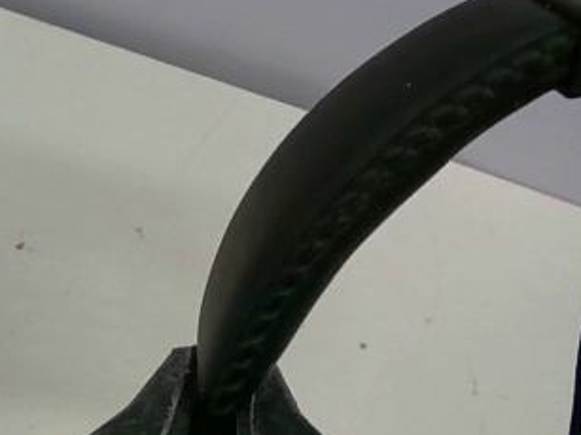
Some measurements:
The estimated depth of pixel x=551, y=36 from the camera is 97mm.
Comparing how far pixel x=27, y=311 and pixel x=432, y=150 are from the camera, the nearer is pixel x=432, y=150.
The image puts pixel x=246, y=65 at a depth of 673mm.
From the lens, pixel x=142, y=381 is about 527mm away.
